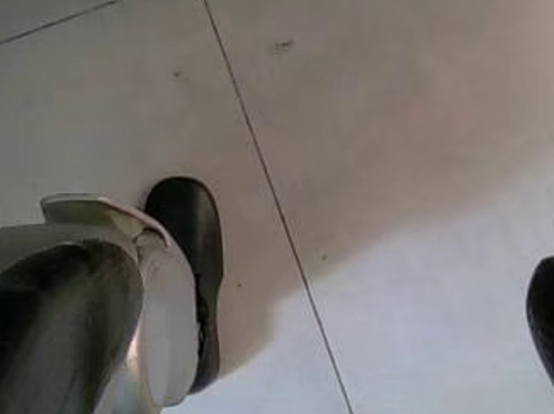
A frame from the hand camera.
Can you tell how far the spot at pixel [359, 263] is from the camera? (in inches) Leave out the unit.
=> 25.0
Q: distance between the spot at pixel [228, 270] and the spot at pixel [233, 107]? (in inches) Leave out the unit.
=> 5.9
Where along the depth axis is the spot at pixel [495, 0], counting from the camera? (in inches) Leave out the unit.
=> 23.8
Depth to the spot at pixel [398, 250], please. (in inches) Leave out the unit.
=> 24.8
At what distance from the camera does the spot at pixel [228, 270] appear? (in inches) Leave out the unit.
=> 25.4
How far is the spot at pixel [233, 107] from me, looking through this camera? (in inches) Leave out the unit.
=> 24.5
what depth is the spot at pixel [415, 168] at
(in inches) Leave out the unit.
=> 24.4
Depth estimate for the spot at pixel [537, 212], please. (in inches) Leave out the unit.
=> 24.5
